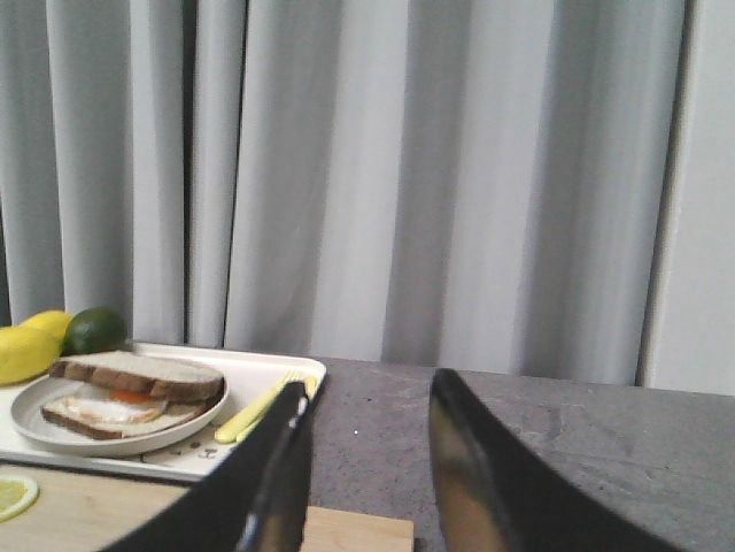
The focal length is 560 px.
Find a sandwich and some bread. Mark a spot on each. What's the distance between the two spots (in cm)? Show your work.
Sandwich: pixel (131, 396), depth ≈ 54.9 cm
Bread: pixel (162, 378), depth ≈ 53.7 cm
Difference across the image ≈ 3.9 cm
Depth difference = 54.9 − 53.7 = 1.2 cm
Total distance = √(difference across the image² + depth difference²) = √(3.9² + 1.2²) = 4.1 cm
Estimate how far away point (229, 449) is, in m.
0.523
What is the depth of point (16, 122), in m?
0.768
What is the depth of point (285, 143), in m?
0.739
